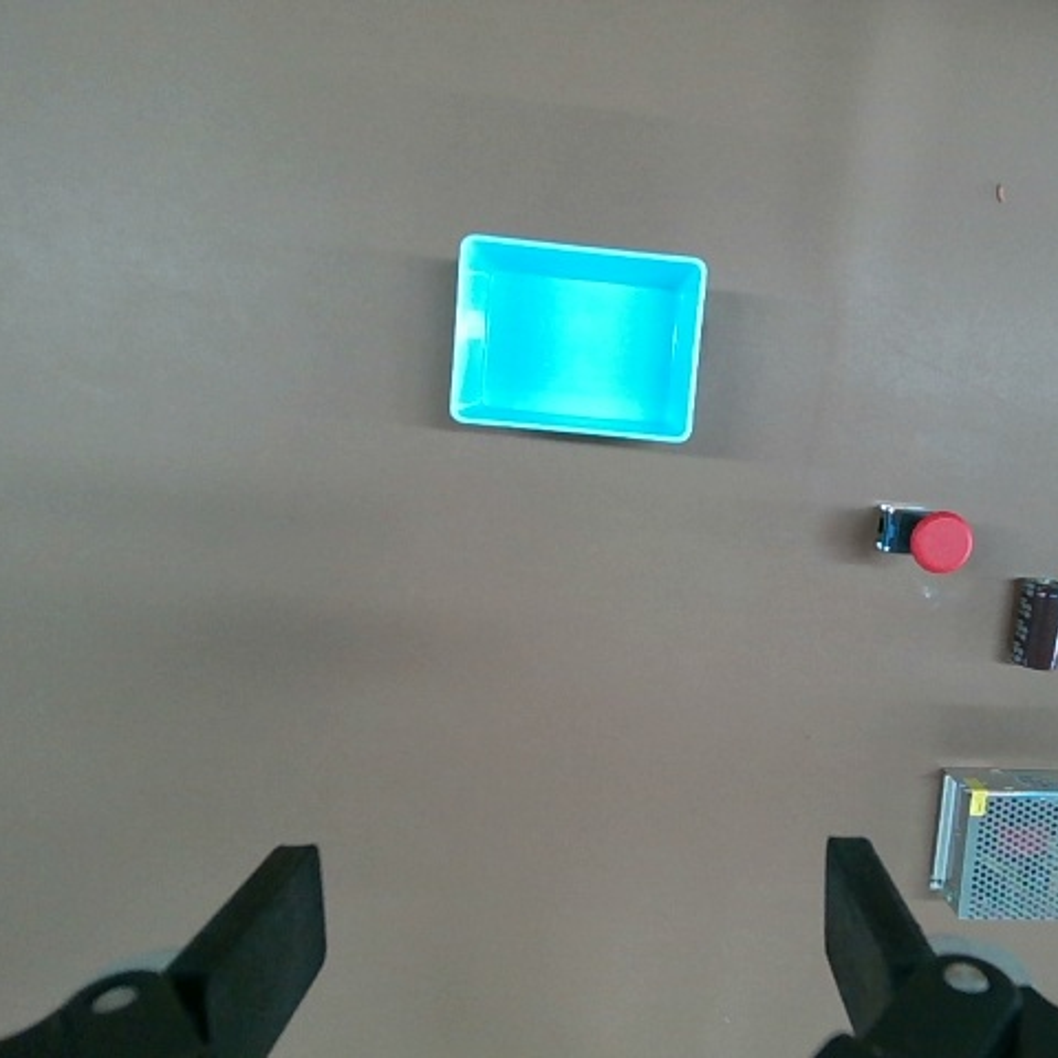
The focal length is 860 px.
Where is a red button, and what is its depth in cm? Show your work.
Location: (942, 541)
Edges: (911, 542), (973, 542)
Size in pixels = 973 − 911 = 62 px
Physical size ≈ 3.8 cm
Distance = focal length × physical size ÷ size in pixels = 860 × 3.8 ÷ 62 = 52.7 cm
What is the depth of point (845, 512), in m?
0.598
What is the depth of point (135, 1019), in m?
0.099
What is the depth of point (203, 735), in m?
0.601
